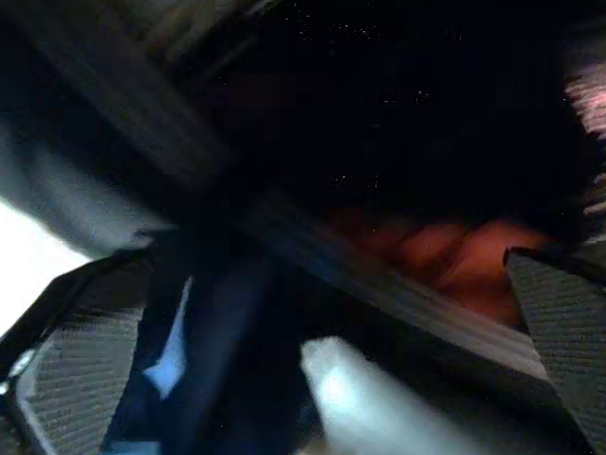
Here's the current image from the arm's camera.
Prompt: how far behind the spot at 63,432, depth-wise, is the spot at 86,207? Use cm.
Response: 8.5 centimeters

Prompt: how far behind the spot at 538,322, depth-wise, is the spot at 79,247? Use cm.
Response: 5.8 centimeters

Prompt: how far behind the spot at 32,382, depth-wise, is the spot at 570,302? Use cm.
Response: 2.5 centimeters

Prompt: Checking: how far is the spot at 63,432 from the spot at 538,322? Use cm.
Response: 9.5 centimeters

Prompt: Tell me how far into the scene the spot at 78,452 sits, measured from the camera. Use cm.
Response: 6.8 centimeters

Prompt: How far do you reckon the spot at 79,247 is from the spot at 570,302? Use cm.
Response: 15.3 centimeters

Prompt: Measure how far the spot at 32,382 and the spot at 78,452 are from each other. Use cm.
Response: 2.0 centimeters

